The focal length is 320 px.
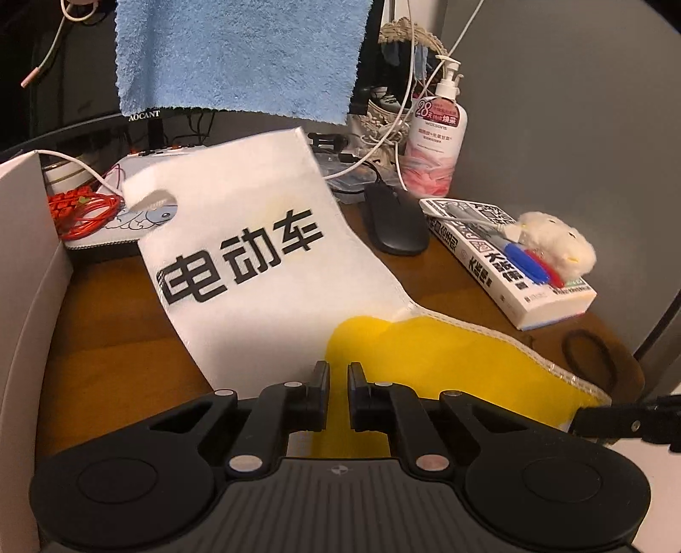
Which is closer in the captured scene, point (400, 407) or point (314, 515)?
point (314, 515)

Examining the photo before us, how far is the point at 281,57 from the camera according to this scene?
0.299 metres

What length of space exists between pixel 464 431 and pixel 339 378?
3.66 inches

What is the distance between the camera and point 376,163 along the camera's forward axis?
403 mm

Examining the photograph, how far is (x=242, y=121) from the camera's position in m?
0.400

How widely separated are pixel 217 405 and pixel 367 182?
315mm

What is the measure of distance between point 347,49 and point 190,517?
0.458 m

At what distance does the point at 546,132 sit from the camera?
280 mm

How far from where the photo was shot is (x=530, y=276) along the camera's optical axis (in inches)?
9.13

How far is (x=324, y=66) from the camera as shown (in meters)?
0.327

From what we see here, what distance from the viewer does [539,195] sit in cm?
31.5

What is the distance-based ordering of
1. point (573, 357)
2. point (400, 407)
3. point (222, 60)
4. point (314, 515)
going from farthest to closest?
point (222, 60), point (573, 357), point (400, 407), point (314, 515)

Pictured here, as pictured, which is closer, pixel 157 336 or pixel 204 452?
pixel 204 452

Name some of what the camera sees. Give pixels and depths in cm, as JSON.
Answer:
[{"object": "dark wooden table", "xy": [111, 323], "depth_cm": 17.1}, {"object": "plain grey wall", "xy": [566, 106], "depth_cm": 24.1}]

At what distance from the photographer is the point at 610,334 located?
0.237 meters

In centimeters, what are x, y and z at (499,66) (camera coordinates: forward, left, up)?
(30.3, -21.5, 31.3)

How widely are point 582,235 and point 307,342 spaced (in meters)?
0.288

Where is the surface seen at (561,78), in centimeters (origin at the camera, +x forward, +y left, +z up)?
(23.0, -25.5, 25.4)
